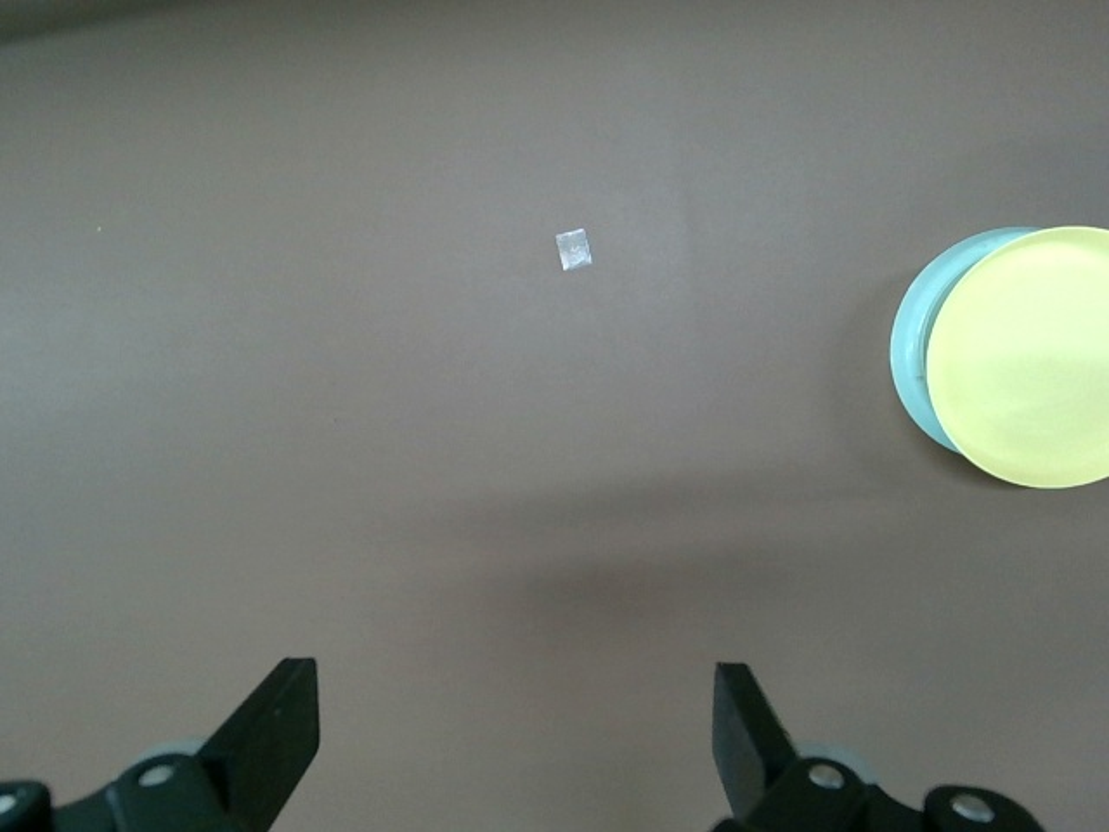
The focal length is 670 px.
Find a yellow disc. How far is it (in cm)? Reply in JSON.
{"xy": [1018, 345], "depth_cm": 49.7}
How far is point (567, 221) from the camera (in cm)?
54.2
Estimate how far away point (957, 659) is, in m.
0.55
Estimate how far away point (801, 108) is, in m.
0.51
